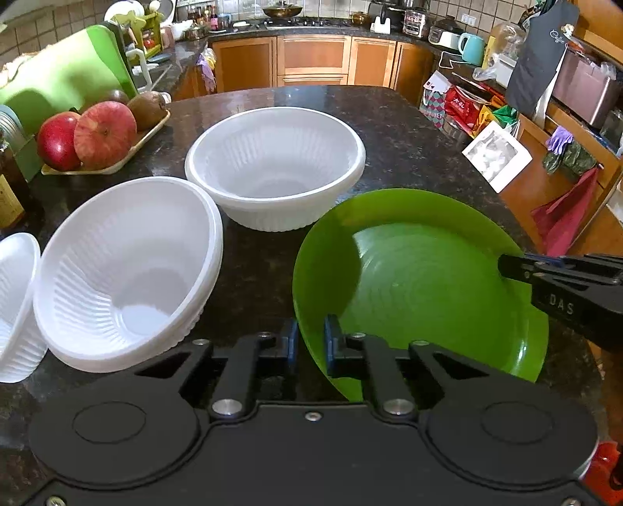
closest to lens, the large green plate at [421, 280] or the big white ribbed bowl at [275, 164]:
The large green plate
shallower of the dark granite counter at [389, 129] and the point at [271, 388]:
The point at [271, 388]
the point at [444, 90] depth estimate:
71 inches
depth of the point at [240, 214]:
7 inches
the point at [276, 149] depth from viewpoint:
10 inches
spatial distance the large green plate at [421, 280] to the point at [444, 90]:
88 inches
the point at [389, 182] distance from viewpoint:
11 inches
